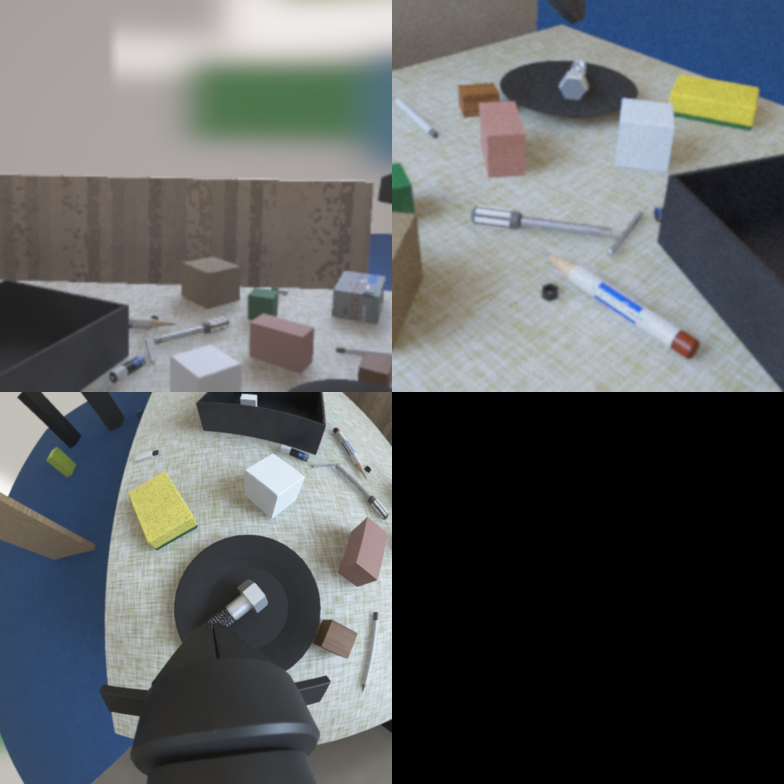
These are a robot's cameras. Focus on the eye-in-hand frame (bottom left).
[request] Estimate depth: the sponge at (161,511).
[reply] About 23.3 centimeters.
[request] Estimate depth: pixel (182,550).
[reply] About 25.1 centimeters.
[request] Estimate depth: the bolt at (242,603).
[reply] About 19.2 centimeters.
